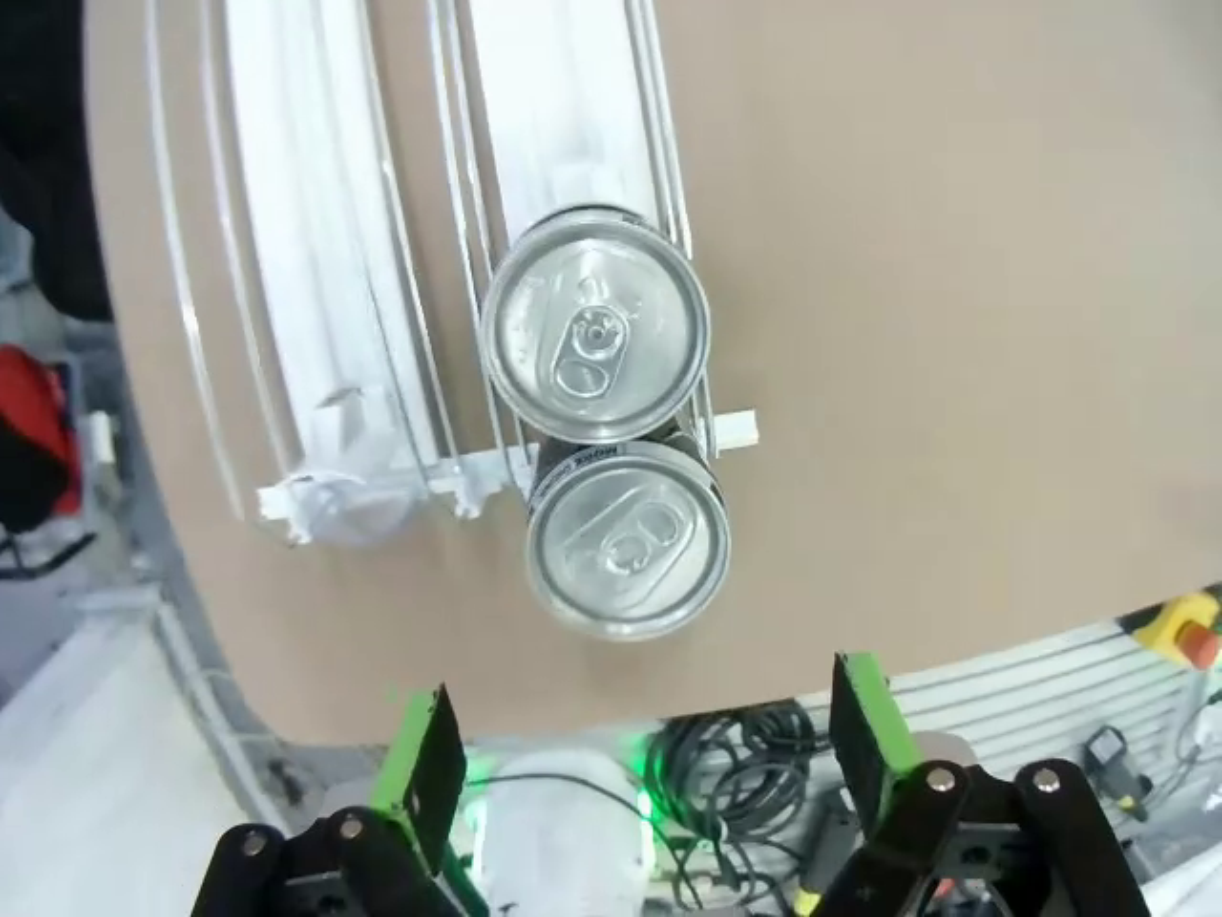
Along the viewing direction, how far away is the can seen at (596, 306), in centimetres?
15.6 centimeters

How far should the jaws open to grab the can seen at (596, 306), in centimetres?
5.4 centimeters

